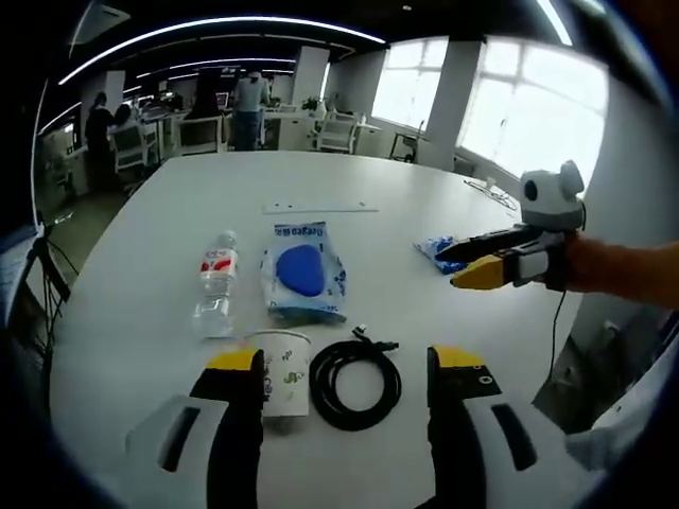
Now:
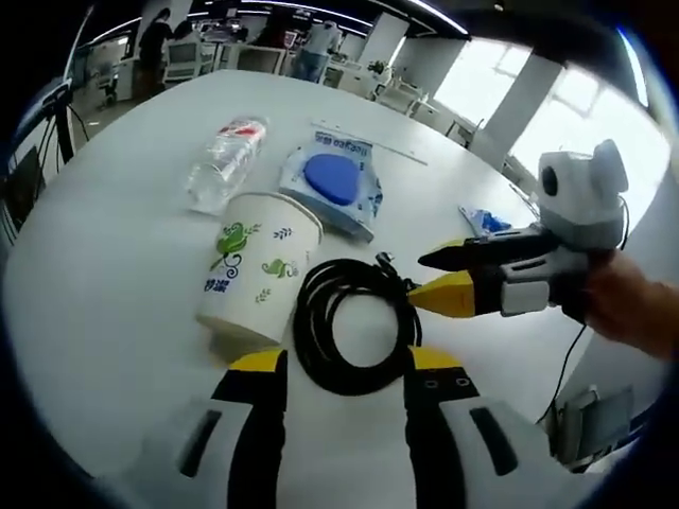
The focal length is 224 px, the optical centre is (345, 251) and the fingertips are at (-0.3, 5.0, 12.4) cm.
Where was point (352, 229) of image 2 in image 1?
[328, 318]
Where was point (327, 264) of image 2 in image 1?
[320, 353]
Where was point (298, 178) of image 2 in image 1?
[276, 285]
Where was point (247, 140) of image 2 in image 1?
[228, 273]
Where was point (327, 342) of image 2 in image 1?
[336, 401]
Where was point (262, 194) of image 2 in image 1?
[264, 333]
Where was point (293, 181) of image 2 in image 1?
[273, 292]
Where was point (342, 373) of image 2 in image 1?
[351, 418]
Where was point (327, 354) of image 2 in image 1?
[338, 409]
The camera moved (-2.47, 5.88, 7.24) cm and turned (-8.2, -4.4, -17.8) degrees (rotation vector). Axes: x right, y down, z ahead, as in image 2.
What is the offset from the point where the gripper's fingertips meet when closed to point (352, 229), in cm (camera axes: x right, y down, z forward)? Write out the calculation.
In image 1: (328, 318)
Lens distortion: small
With the camera's turn undone = (328, 318) rotated by (8.2, 4.4, 17.8) degrees = (331, 279)
Shift in y = 279 - 229 = 50 px
Pixels from centre = 279 - 251 = 28 px
Depth = (focal length · move down - pixels from centre · move ahead) / shift = (224 · 5.88 - 28 · 7.24) / 50 = (1317.12 - 202.72) / 50 = 1114.4 / 50 = 22.3 cm
Right of the camera = (x - centre x) · depth / focal length = (352 - 345) · 22.3 / 224 = 0.7 cm
Down from the camera = (y - centre y) · depth / focal length = (229 - 251) · 22.3 / 224 = -2.2 cm
Offset = (right, down, depth) - fingertips = (0.7, -2.2, 22.3) - (-0.3, 5.0, 12.4) = (1.0, -7.2, 9.9) cm
Between the fingers? no
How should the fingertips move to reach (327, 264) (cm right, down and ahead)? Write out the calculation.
In image 1: (320, 353)
Lens distortion: too large to triangulate
Depth by eye ≈ 18.2 cm
Right of the camera = (x - centre x) · depth / focal length = (327 - 345) · 18.2 / 224 = -1.5 cm
Down from the camera = (y - centre y) · depth / focal length = (264 - 251) · 18.2 / 224 = 1.1 cm
Offset = (right, down, depth) - fingertips = (-1.5, 1.1, 18.2) - (-0.3, 5.0, 12.4) = (-1.2, -3.9, 5.8) cm
Between the fingers? no
